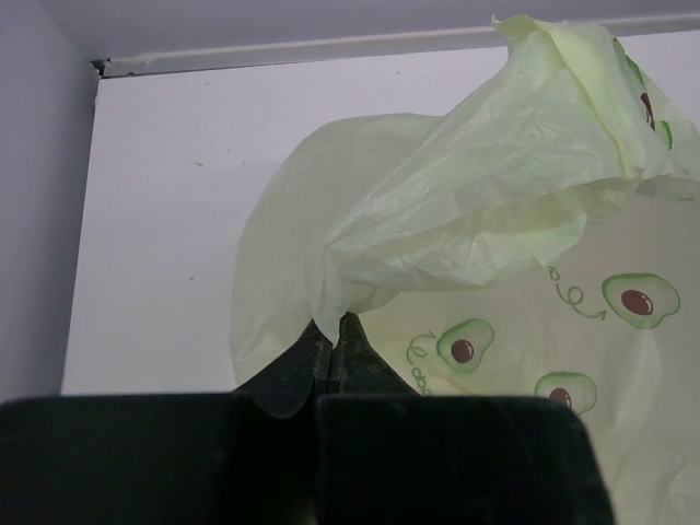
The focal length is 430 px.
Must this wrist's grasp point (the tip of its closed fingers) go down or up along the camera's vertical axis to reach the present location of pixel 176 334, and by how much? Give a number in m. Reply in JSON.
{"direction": "down", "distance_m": 0.048}

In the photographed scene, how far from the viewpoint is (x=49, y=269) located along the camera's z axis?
0.449 meters

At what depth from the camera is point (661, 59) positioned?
0.501 m

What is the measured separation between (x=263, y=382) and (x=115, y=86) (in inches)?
21.90

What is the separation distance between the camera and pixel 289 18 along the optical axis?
0.502 metres

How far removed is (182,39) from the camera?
20.54 inches

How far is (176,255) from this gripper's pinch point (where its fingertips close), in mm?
342

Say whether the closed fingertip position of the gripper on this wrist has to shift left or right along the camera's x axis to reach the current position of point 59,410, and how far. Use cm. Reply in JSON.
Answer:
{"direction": "left", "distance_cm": 1.7}

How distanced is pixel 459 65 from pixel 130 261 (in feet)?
1.422

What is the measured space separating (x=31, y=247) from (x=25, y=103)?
0.154m

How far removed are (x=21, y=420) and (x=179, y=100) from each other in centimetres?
54.2

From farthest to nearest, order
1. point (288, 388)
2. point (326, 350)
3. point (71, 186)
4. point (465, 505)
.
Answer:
point (71, 186)
point (326, 350)
point (288, 388)
point (465, 505)

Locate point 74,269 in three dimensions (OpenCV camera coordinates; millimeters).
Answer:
(-296, 1, 451)

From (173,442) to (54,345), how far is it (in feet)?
1.635

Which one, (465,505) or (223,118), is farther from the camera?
(223,118)

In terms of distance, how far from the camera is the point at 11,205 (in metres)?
0.419

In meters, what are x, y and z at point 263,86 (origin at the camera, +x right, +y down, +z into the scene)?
(-0.106, -0.215, 0.503)

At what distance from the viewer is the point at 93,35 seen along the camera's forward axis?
50.9 cm

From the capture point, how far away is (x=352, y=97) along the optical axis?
0.495m

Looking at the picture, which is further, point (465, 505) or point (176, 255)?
point (176, 255)

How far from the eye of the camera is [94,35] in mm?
510

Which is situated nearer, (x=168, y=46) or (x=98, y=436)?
(x=98, y=436)

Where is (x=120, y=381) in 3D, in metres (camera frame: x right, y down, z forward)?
(-0.221, 0.107, 0.403)

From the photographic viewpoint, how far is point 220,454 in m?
0.034

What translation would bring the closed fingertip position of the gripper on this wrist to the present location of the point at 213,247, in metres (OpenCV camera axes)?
(-0.138, -0.038, 0.293)

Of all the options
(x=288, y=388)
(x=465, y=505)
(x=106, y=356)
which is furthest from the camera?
(x=106, y=356)
